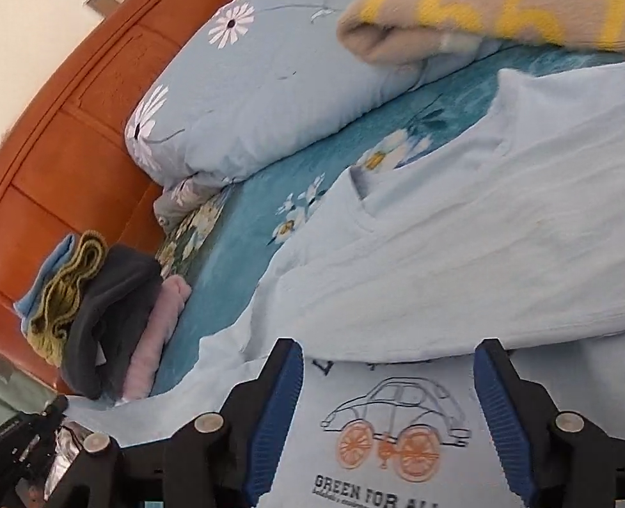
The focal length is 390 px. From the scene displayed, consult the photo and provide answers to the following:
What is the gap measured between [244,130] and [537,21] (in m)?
0.466

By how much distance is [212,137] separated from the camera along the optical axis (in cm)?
66.5

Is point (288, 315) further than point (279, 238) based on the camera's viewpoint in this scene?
No

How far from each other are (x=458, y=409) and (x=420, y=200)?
0.480 ft

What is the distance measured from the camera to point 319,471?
7.72 inches

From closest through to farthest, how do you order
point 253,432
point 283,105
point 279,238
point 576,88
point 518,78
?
1. point 253,432
2. point 576,88
3. point 518,78
4. point 279,238
5. point 283,105

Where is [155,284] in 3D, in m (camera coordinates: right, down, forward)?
(-0.239, 0.046, 0.561)

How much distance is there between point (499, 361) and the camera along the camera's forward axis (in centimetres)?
9.5

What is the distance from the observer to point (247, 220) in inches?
21.93

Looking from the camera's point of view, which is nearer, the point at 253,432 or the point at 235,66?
the point at 253,432

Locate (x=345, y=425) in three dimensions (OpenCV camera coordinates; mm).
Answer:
(15, 93, 200)

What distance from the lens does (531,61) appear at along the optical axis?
231 millimetres

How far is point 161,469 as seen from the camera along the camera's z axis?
0.074 m

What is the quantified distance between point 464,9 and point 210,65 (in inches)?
30.46

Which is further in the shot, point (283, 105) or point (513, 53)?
point (283, 105)

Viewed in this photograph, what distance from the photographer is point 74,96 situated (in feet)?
3.171

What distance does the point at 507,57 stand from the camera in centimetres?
25.6

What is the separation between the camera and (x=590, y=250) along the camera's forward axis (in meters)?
0.120

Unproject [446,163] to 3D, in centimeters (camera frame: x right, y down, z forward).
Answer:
(8.8, -6.1, 24.5)

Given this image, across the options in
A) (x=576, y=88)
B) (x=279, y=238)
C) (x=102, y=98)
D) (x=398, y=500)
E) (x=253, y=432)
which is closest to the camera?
(x=253, y=432)

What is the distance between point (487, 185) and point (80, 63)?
128.5 centimetres

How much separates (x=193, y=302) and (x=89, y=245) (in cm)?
18.0
